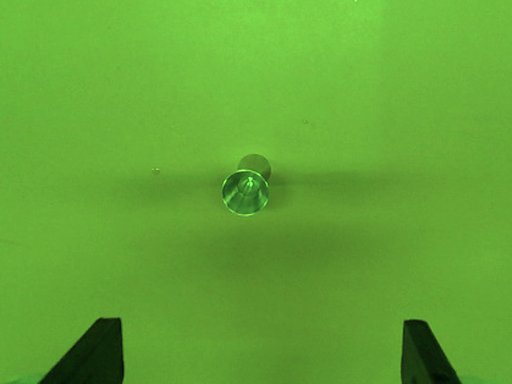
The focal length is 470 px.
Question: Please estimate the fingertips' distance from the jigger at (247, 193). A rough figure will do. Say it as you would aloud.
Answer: thirty-three centimetres

